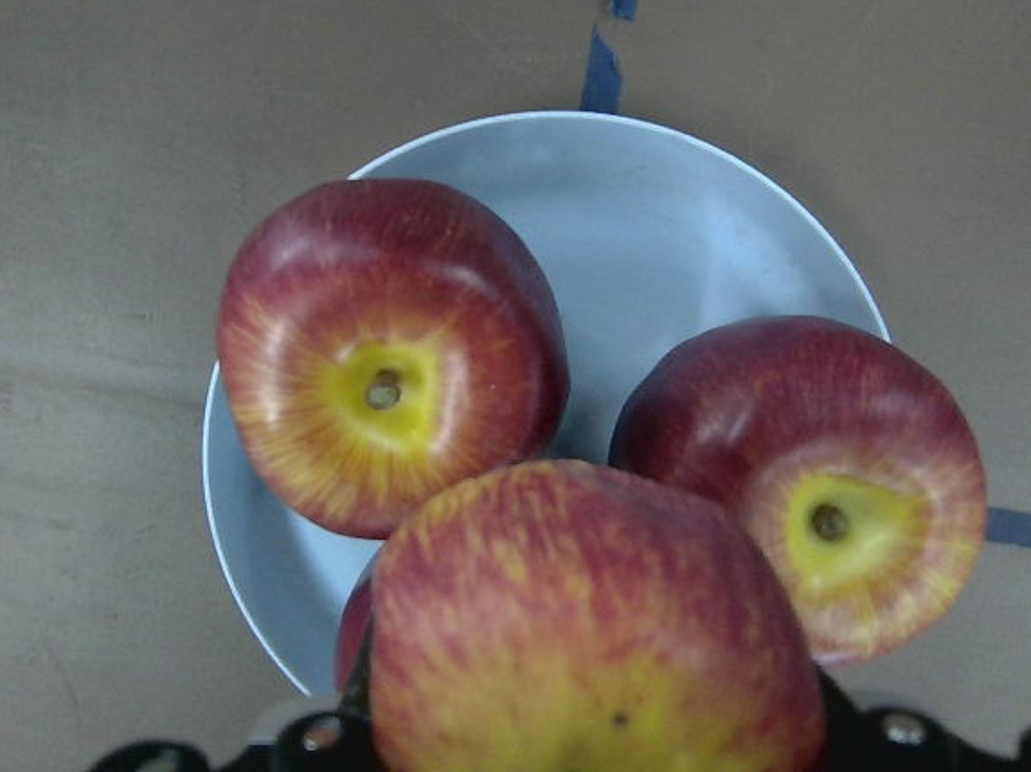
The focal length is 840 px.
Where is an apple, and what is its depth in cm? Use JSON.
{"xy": [391, 344], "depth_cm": 16.0}
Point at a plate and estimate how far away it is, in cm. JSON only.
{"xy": [663, 240], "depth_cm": 22.1}
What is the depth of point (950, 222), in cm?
22.7
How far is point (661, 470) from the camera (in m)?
0.18
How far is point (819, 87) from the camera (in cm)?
22.1
